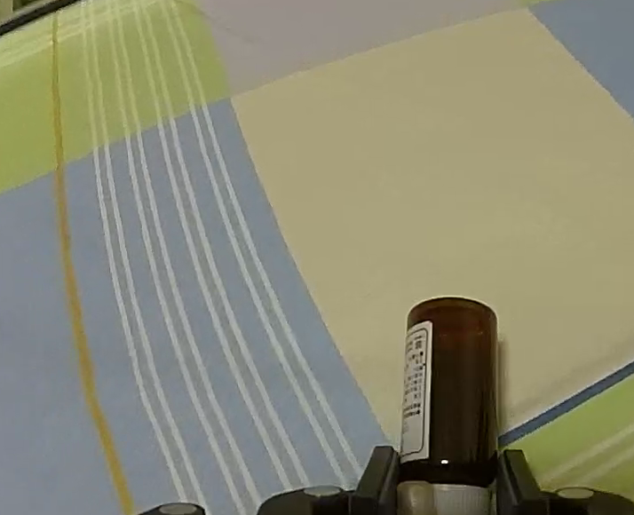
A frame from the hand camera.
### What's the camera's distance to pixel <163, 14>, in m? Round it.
0.31 m.

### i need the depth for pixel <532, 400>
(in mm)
179 mm.

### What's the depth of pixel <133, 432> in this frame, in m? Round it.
0.19 m.

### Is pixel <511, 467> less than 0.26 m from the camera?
Yes.

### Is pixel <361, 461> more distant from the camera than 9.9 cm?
Yes.

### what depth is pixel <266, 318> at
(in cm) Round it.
21 cm.

